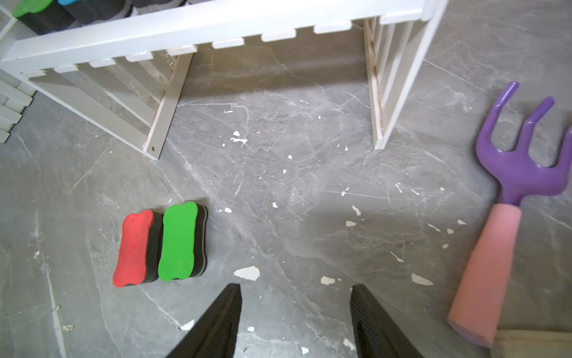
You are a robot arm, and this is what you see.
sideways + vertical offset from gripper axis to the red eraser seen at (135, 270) In the gripper's frame, pointing the fingers straight at the red eraser seen at (135, 270) calls for a shift of 15.7 cm to the left and 7.6 cm down.
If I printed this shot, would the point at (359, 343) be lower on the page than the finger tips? Yes.
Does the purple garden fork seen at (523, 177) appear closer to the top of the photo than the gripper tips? Yes.
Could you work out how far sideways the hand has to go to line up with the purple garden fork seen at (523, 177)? Estimate: 20.3 cm to the right.
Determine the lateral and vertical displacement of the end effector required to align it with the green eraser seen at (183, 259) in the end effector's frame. It's 10.7 cm to the left and 6.3 cm down.
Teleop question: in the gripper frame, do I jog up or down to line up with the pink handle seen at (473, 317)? To aim directly at the pink handle seen at (473, 317), the end effector must shift, in its own frame, down.
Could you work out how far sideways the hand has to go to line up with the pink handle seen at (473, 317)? Estimate: 12.9 cm to the right.
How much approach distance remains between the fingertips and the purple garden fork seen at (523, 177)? About 9.9 cm.
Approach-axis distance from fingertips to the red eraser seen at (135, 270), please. Still 7.8 cm.
